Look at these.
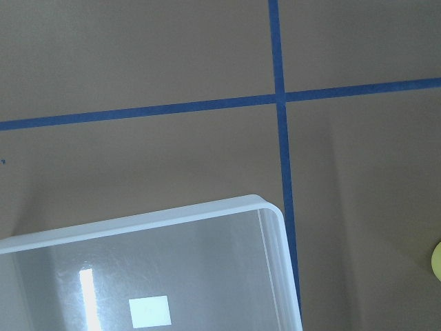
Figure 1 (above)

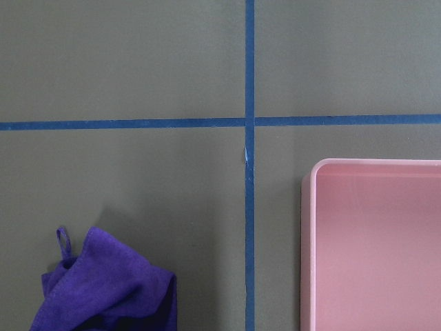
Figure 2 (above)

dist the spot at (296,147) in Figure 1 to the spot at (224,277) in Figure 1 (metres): 0.16
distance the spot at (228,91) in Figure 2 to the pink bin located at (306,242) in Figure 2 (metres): 0.19
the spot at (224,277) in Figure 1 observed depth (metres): 0.36
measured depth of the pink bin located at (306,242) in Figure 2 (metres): 0.28
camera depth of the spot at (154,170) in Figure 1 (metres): 0.35
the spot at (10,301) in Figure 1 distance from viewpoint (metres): 0.38
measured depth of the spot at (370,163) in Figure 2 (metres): 0.25
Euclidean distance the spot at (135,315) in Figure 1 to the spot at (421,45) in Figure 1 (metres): 0.42
